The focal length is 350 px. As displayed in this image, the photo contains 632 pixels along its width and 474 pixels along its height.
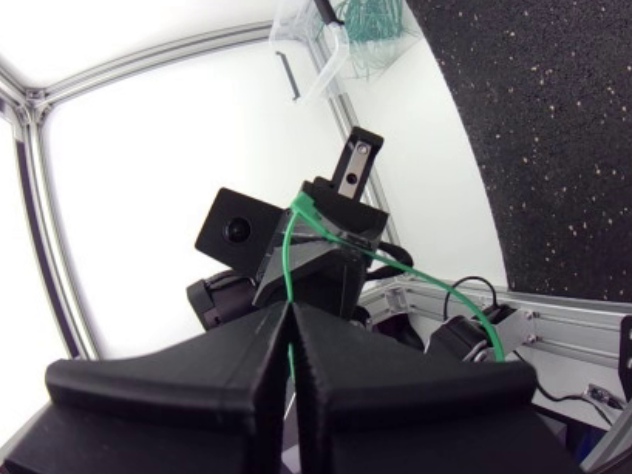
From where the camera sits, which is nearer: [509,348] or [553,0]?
[553,0]

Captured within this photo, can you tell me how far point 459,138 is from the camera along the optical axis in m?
0.51

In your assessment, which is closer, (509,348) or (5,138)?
(509,348)

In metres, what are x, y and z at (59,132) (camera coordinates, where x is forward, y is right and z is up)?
(0.648, -0.611, 0.245)

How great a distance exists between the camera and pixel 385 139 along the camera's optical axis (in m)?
0.73

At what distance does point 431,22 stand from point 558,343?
49.9cm

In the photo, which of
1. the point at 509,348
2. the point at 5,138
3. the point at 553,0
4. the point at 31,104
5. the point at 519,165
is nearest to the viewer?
the point at 553,0

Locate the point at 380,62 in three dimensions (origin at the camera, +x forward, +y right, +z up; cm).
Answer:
(56.6, 12.0, 31.0)

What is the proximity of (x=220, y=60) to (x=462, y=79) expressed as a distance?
587mm

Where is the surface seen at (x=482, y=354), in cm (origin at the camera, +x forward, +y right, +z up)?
(40.1, 21.6, -15.3)

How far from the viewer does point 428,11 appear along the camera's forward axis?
430 mm

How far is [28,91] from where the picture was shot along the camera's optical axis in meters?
0.56

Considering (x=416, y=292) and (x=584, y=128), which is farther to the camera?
(x=416, y=292)

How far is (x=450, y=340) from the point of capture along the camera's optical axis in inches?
17.48

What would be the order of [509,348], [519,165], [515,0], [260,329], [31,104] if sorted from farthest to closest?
[31,104] > [509,348] > [519,165] > [515,0] > [260,329]

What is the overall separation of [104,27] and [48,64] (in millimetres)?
162

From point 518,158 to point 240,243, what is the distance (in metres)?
0.38

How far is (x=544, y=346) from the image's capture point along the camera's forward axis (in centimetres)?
41.4

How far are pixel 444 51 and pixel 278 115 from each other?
451 millimetres

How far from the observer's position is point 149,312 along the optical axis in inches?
27.91

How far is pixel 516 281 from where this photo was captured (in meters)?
0.48

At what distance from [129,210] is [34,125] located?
331mm

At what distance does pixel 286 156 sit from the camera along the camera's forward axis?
800 mm
